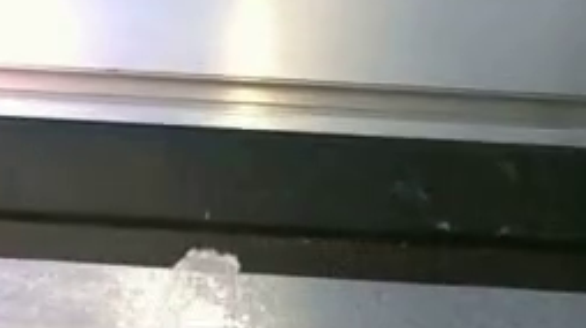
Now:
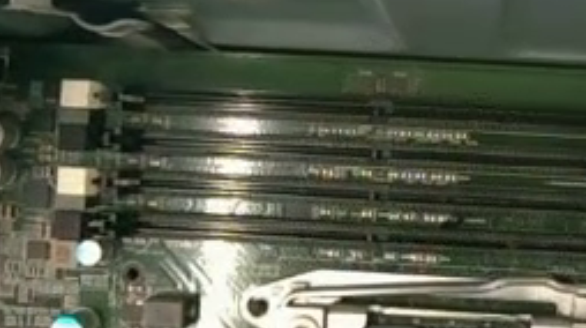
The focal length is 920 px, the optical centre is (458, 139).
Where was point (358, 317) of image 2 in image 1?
out of view
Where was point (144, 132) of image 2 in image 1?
out of view
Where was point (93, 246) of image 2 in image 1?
out of view
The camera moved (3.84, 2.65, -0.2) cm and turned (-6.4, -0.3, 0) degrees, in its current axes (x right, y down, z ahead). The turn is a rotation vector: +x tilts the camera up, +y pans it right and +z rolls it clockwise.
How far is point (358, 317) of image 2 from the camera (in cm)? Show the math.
In image 1: out of view, so can't triangulate
Depth by eye ≈ 22.0 cm
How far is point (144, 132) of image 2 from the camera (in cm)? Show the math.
In image 1: out of view, so can't triangulate
Depth by eye ≈ 22.4 cm
